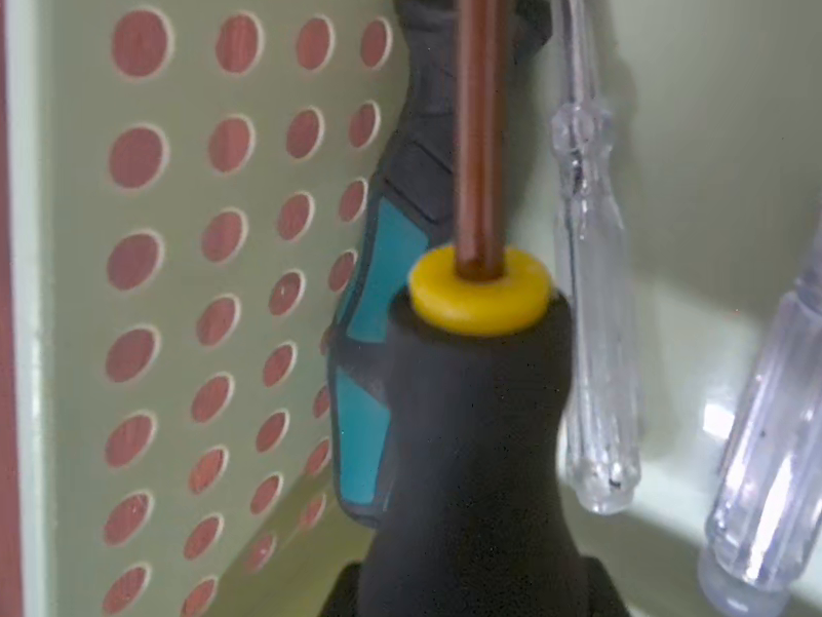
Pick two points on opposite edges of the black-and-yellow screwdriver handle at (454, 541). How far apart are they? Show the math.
Real span ≈ 2.0 cm
Opposite edges: (372, 543), (571, 539)
Apparent span = √((571 - 372)² + (543 - 539)²) = 199 px
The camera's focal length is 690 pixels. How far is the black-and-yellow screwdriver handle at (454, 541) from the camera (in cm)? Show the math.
Distance = focal length · real span / apparent span = 690 · 2.0 / 199 = 6.9 cm
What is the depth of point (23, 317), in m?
0.095
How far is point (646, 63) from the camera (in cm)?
12.1
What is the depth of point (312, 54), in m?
0.119
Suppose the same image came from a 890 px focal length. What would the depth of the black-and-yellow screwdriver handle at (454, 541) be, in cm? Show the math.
Distance = focal length · real span / apparent span = 890 · 2.0 / 199 = 8.9 cm
